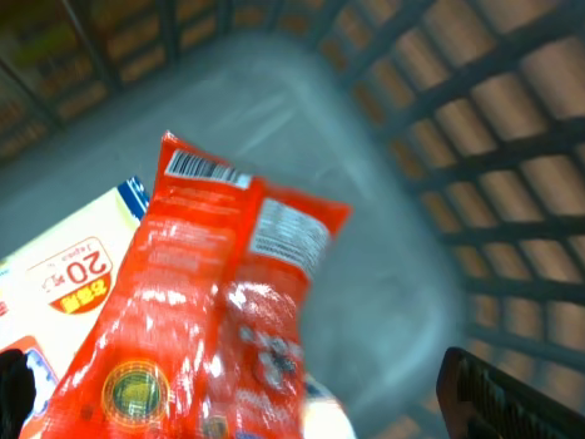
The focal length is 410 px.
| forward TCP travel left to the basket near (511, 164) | 0.082 m |
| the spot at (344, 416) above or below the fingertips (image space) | below |
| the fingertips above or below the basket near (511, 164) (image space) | below |
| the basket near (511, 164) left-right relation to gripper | right |
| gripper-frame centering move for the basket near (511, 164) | right: 0.109 m, up: 0.024 m |
